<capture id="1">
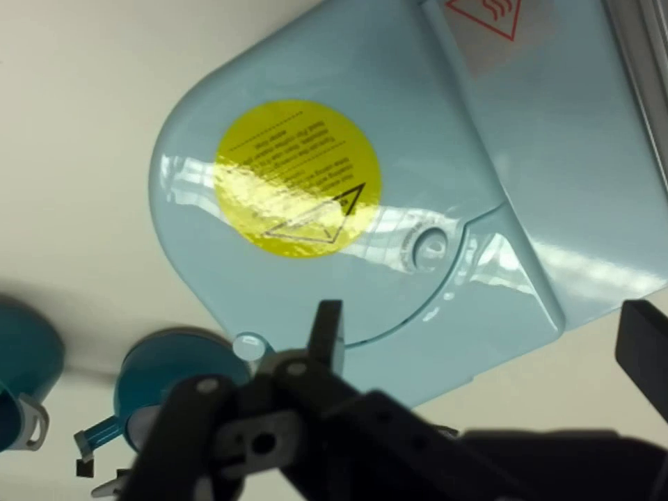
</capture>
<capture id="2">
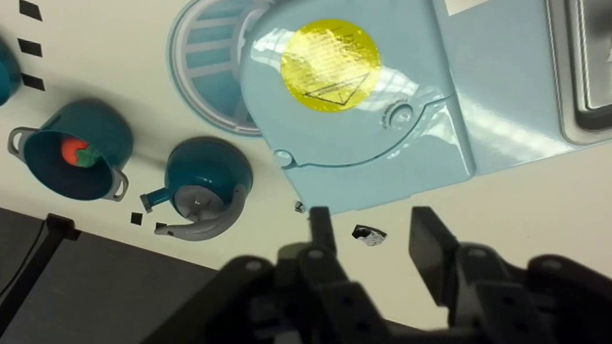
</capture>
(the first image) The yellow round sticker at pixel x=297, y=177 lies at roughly 199 mm from the camera.
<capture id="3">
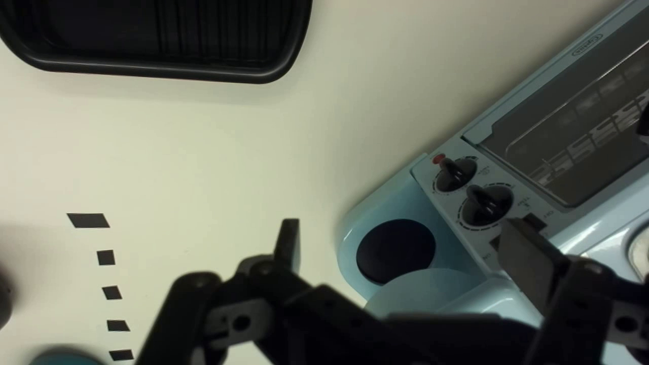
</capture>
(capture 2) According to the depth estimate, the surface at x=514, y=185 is 569 mm from the camera.
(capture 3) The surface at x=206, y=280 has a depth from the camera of 108 mm.
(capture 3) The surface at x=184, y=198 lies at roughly 394 mm from the camera.
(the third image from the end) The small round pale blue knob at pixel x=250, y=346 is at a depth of 236 mm.
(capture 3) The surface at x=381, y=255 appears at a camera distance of 389 mm.
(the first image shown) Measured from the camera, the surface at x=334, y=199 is 202 mm away.
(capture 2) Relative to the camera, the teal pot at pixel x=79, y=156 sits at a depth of 552 mm.
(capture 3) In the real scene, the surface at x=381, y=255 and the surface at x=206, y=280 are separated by 300 mm, point to point.
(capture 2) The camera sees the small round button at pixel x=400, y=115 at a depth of 297 mm.
